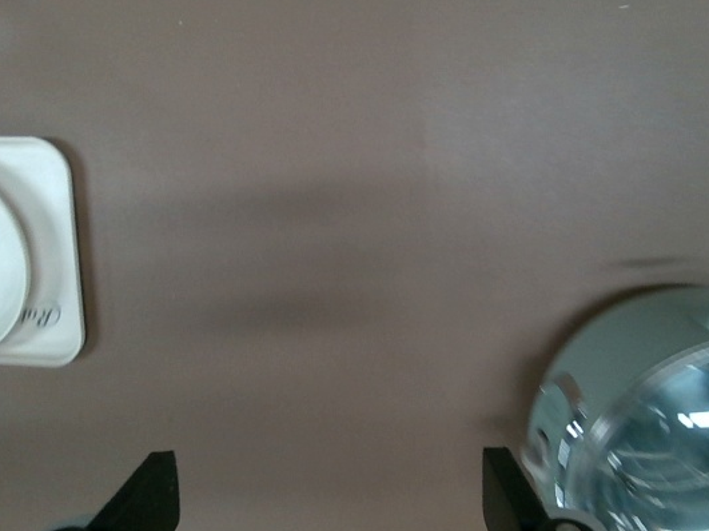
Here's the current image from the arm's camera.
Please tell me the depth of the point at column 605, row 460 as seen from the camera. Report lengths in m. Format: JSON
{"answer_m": 0.357}
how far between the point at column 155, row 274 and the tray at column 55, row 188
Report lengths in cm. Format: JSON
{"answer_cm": 12.3}
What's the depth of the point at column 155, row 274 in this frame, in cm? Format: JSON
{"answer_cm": 49.1}
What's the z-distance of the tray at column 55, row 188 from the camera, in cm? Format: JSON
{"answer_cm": 48.9}
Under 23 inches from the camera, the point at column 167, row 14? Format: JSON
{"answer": true}
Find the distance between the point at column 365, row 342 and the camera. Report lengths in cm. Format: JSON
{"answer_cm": 47.4}
